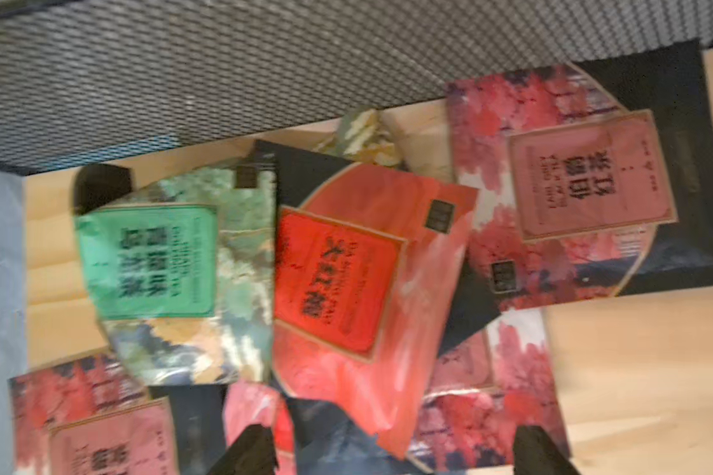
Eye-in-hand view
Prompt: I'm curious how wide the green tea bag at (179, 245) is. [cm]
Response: 6.4 cm

